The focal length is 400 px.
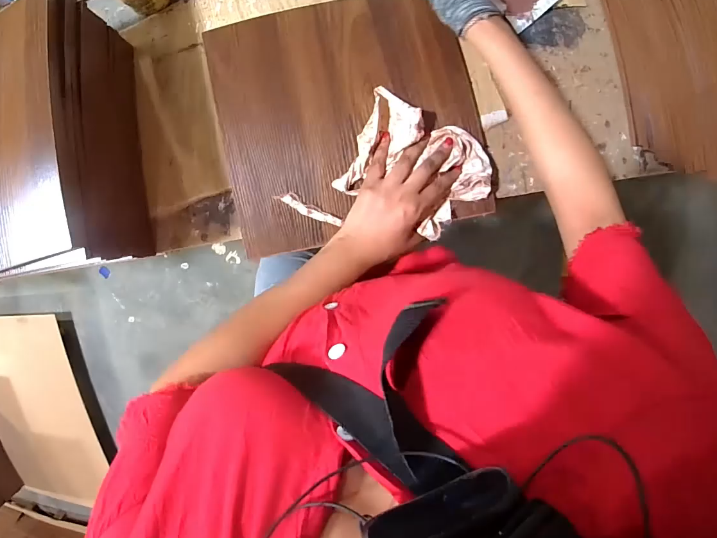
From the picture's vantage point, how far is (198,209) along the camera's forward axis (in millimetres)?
487

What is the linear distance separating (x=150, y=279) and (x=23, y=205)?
1223 millimetres

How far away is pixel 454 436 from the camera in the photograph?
0.624ft

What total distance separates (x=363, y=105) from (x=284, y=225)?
18.3 centimetres

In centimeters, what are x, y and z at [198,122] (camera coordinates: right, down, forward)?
(-20.8, -19.6, 46.7)

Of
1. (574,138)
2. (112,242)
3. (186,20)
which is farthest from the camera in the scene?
(186,20)

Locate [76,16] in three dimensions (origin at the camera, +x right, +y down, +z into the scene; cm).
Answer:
(-30.5, -28.9, 29.1)

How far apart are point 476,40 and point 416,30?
13.8 centimetres

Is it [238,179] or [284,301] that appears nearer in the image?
[284,301]

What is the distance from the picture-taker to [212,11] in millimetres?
444

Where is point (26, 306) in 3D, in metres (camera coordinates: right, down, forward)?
(-1.599, 0.216, 1.423)

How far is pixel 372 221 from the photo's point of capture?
453mm

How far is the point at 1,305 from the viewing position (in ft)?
4.759

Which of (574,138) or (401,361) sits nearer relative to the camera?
(401,361)

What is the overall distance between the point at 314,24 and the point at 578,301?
44.3cm

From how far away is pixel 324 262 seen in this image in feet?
1.407

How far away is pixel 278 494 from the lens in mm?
172

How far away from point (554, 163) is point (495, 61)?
119mm

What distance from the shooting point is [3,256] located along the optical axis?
0.288m

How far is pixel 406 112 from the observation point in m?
0.450

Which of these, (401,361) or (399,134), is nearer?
(401,361)

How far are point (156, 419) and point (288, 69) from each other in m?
0.428

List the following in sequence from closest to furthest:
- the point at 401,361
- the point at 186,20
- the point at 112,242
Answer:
the point at 401,361 < the point at 112,242 < the point at 186,20
